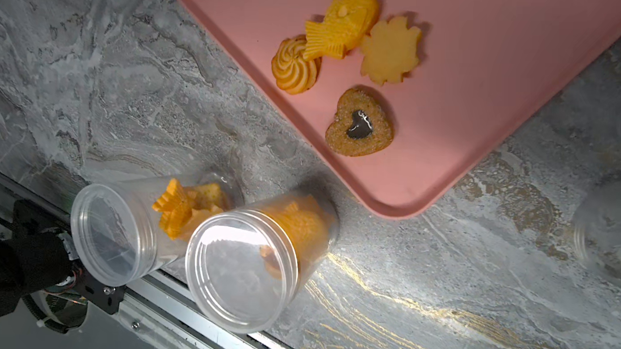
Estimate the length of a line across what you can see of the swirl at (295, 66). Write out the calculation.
Real size ~ 4.0 cm
Edge pixels: (280, 45), (309, 87)
Apparent size = sqrt((309 - 280)**2 + (87 - 45)**2) = 51 px
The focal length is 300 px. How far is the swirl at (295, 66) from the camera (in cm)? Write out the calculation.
Depth = focal length * real size / apparent size = 300 * 4.0 / 51 = 23.5 cm
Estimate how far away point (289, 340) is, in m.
0.300
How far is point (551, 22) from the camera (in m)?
0.194
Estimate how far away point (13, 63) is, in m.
0.383
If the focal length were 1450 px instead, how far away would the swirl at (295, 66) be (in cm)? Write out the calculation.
Depth = focal length * real size / apparent size = 1450 * 4.0 / 51 = 113.7 cm
